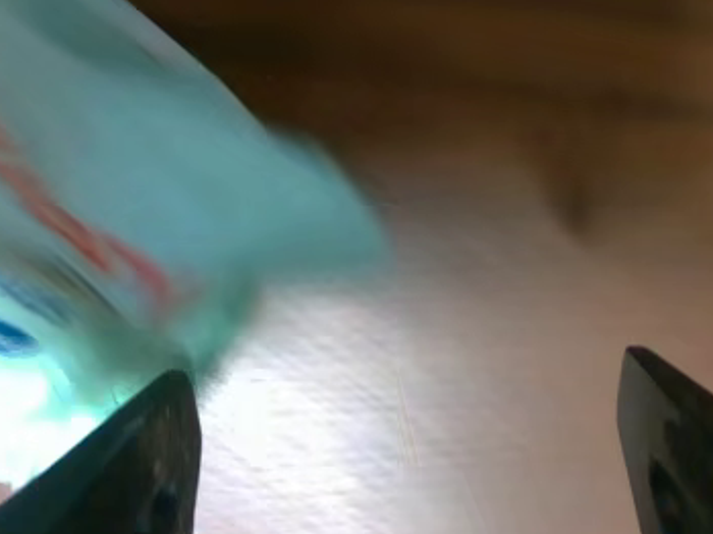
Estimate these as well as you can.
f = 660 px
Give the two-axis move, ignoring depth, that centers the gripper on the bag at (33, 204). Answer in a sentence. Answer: Move 54 mm to the left and 26 mm up to align with the bag.
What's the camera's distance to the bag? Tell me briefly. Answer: Estimated at 99 mm.
